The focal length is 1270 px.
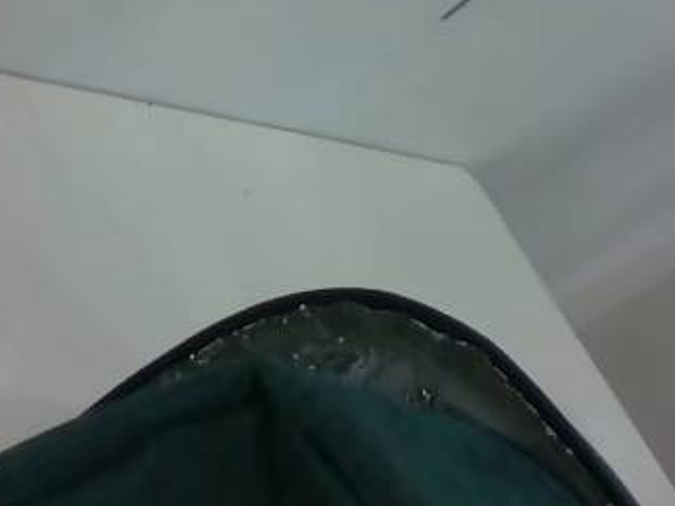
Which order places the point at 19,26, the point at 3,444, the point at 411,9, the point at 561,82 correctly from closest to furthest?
the point at 3,444, the point at 19,26, the point at 411,9, the point at 561,82

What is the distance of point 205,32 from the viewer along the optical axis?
559 millimetres

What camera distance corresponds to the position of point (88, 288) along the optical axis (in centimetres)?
48.0

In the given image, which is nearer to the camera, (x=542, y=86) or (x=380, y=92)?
(x=380, y=92)

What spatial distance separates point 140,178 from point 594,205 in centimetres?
69.9

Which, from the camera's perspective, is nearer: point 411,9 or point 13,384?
point 13,384

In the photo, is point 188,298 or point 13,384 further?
point 188,298

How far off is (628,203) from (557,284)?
0.656ft

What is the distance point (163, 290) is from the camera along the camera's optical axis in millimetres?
519

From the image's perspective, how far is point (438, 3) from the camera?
64.5cm

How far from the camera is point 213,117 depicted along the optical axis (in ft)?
2.09

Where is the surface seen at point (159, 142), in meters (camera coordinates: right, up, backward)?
(-0.083, 0.051, -0.584)

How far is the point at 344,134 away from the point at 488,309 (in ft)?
0.47

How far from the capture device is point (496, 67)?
2.496 ft

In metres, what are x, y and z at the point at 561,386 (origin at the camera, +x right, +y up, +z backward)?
(0.138, -0.082, -0.799)

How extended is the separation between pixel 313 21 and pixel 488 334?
9.68 inches

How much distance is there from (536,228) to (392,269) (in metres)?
0.46

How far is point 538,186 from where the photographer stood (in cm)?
103.0

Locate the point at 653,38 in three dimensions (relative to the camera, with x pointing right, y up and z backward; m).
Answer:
(0.206, 0.141, -0.847)

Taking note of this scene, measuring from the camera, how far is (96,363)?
458 millimetres

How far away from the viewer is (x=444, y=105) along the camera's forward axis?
2.547ft

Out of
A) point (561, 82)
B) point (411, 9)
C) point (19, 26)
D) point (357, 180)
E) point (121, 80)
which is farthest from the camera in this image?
point (561, 82)

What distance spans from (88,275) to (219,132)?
171 mm
